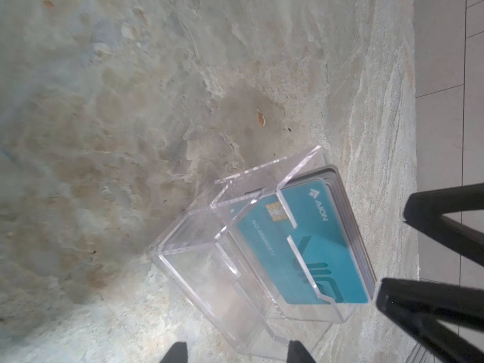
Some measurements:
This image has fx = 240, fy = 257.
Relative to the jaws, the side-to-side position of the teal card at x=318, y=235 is 4 cm to the right.
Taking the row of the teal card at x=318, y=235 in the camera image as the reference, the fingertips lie below it.
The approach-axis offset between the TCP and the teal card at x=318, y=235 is 4 cm.
